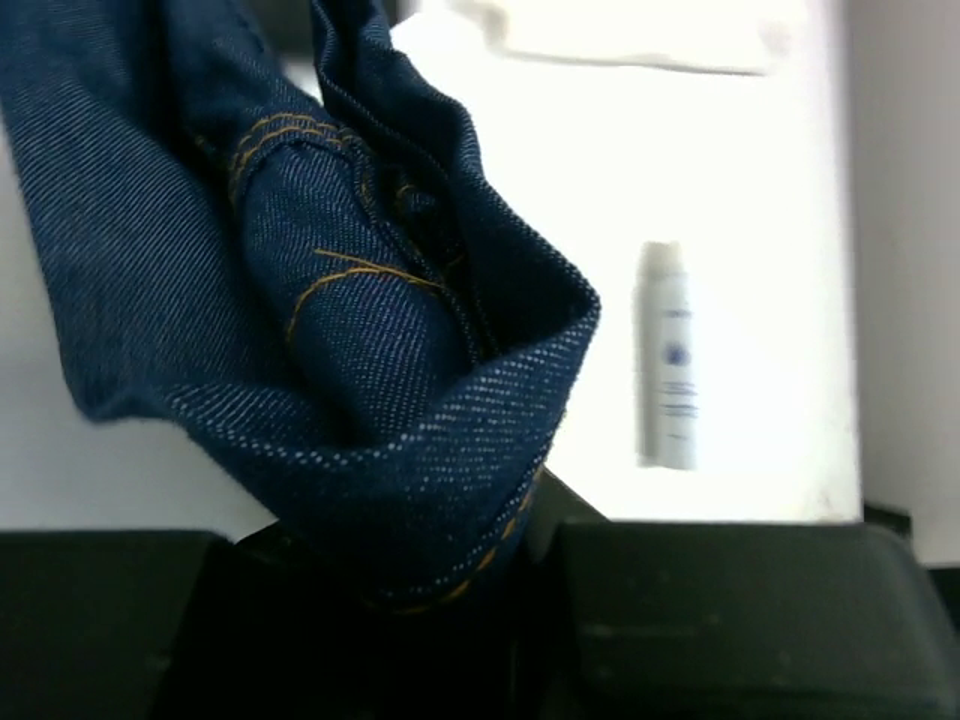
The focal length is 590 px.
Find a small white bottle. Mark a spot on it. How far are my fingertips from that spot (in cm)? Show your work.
Where the fingertips would meet: pixel (460, 432), depth ≈ 14.9 cm
Small white bottle: pixel (668, 375), depth ≈ 38.9 cm
Forward = object depth - fingertip depth = 38.9 - 14.9 = 24.0 cm
Right of the fingertips ≈ 12.8 cm
Down from the fingertips ≈ -1.1 cm
Total distance = √(forward² + right² + down²) = √(24.0² + 12.8² + (-1.1)²) = 27.2 cm
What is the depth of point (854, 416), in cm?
53.5
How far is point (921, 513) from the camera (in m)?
0.557
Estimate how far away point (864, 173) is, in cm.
55.4
